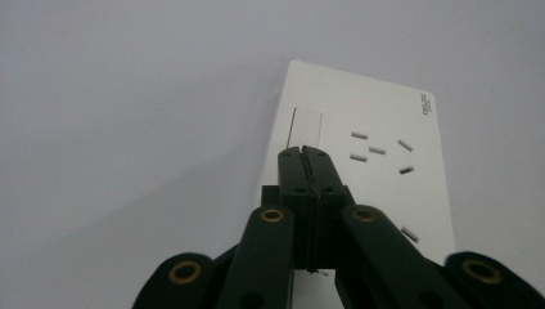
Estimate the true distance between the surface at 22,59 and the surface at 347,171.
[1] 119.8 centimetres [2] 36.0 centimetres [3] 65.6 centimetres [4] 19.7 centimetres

[4] 19.7 centimetres

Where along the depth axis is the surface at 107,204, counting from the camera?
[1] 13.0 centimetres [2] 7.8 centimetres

[1] 13.0 centimetres

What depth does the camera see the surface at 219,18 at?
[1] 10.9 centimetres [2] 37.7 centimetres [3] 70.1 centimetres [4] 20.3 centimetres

[4] 20.3 centimetres

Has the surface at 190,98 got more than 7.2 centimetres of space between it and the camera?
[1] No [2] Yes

[2] Yes

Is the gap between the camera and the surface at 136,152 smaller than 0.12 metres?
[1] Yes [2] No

[2] No

